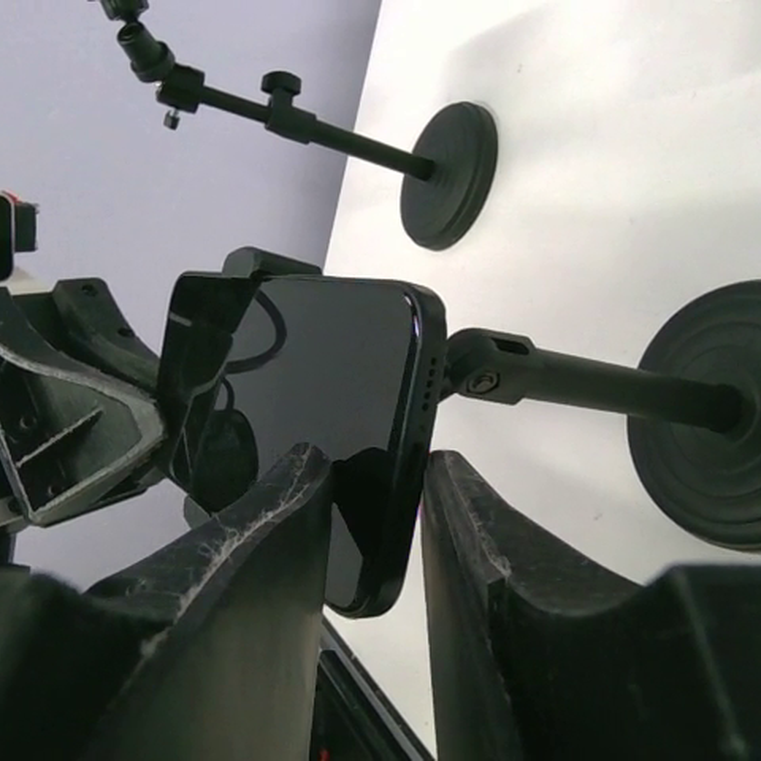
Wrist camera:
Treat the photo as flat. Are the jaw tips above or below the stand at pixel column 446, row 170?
The jaw tips appear below the stand at pixel column 446, row 170 in the photo.

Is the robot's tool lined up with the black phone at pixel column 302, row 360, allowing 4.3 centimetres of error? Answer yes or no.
yes

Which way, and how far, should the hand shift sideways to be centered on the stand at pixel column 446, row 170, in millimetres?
It comes to 45 millimetres to the right.

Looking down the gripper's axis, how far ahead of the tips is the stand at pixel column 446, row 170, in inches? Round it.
Around 14 inches forward.

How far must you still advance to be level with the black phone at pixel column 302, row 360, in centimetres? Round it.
Approx. 3 centimetres.

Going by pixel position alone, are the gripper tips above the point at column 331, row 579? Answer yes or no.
Yes.

